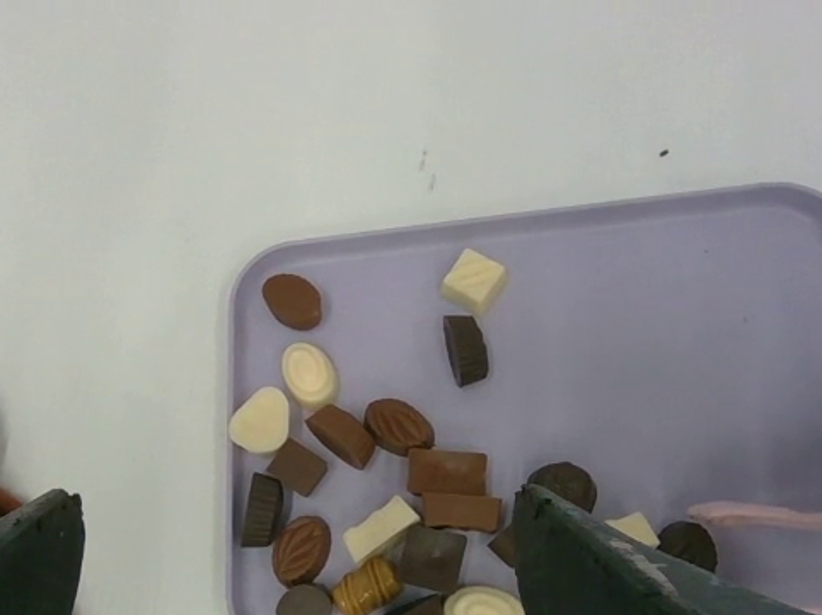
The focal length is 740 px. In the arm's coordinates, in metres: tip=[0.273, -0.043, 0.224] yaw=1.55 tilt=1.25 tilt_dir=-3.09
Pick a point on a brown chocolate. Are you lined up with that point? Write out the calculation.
Brown chocolate: pixel (401, 430)
Going straight down, the gripper lands at: (390, 603)
Offset right in the image ≈ 0.009 m
Offset up in the image ≈ 0.079 m
Image right, in the arm's axes = (cos(yaw), sin(yaw)) = (cos(1.55), sin(1.55)) = (0.021, 1.000)
Image up, in the arm's axes = (-sin(yaw), cos(yaw)) = (-1.000, 0.021)
Move = offset right · image right + offset up · image up = 0.009 · (0.021, 1.000) + 0.079 · (-1.000, 0.021) = (-0.079, 0.011) m
Goal = tip + move = (0.273, -0.043) + (-0.079, 0.011) = (0.194, -0.032) m
Distance to move = √((-0.079)² + 0.011²) = 0.080 m
Lined up (within 0.02 m)? 0.080 ≥ 0.02, so no
